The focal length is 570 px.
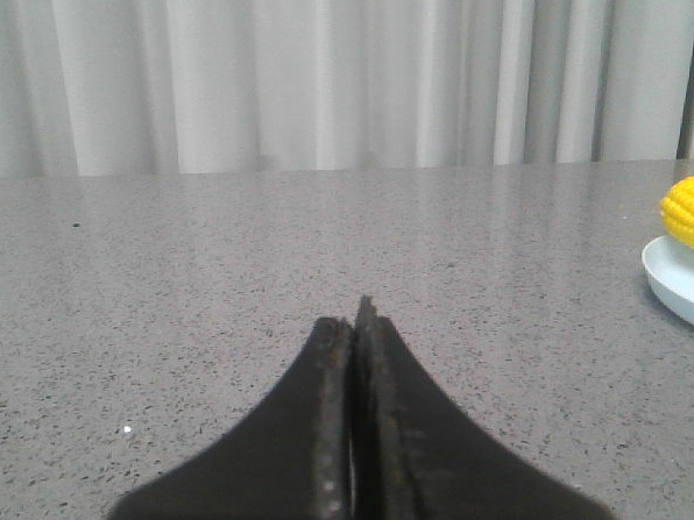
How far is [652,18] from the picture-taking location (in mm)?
701

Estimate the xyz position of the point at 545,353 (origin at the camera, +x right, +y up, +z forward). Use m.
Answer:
(0.108, -0.051, 0.315)

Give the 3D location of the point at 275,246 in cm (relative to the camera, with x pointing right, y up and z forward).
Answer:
(-6.1, 1.2, 48.4)

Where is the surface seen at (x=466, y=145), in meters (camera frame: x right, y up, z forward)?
(0.160, 0.153, 0.756)

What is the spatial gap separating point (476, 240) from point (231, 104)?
394mm

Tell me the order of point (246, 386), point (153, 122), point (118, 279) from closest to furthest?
1. point (246, 386)
2. point (118, 279)
3. point (153, 122)

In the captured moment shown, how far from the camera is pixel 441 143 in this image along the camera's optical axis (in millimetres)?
738

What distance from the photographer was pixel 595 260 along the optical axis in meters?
0.434

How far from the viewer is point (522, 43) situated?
69.3 cm

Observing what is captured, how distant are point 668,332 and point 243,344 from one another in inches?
9.62

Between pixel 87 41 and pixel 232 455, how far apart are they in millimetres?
739

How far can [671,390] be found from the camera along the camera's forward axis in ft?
0.918

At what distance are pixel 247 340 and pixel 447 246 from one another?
0.205m

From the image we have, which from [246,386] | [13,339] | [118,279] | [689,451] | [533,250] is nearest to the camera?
[689,451]

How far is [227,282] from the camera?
1.362 ft

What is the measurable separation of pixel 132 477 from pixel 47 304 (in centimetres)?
20.0

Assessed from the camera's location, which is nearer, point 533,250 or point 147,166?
point 533,250

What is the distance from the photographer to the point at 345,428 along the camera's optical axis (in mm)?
80

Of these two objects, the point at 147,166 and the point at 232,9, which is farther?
the point at 147,166

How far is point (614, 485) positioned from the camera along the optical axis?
0.740 ft

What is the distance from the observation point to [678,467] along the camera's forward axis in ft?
0.766

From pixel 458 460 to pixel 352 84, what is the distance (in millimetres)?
693

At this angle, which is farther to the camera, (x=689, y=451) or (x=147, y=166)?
(x=147, y=166)
